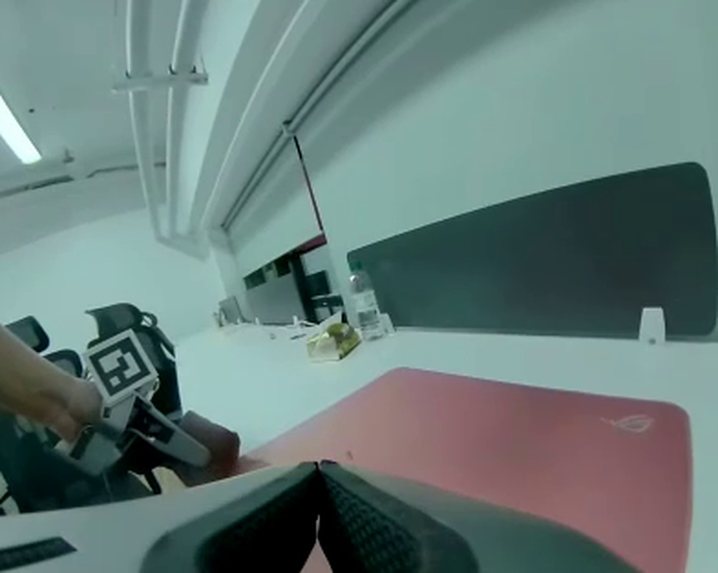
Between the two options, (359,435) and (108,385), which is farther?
(359,435)

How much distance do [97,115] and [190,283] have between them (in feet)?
6.931

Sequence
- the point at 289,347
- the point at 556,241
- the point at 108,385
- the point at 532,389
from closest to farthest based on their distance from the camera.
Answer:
the point at 108,385
the point at 532,389
the point at 556,241
the point at 289,347

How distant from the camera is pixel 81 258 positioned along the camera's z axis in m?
2.308

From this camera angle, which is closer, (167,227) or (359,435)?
(359,435)

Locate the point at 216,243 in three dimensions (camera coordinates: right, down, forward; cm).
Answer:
(-142.5, -46.5, 257.0)

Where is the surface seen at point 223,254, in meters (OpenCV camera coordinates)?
(-1.350, -0.349, 2.585)

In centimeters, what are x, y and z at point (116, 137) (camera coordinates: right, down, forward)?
(-264.8, -180.3, 227.0)

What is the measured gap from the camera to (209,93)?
123.1 cm

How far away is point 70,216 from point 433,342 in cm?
413.7

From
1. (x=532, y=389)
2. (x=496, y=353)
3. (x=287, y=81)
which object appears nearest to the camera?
(x=532, y=389)

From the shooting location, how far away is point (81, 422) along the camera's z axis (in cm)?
18.3

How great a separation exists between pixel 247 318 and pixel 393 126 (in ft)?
5.465

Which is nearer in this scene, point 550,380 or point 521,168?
point 550,380

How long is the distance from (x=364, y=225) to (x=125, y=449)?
105.7cm

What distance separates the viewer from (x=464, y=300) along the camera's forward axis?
1.895 feet

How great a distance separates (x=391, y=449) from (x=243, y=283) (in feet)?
8.630

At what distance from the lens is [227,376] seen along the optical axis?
73.5 centimetres

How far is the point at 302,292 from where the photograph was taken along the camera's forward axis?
3.784 ft

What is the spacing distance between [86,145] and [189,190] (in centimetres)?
178.4

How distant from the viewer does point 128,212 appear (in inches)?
103.79

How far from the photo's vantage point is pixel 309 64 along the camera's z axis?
37.62 inches

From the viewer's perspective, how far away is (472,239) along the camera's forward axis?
20.83 inches
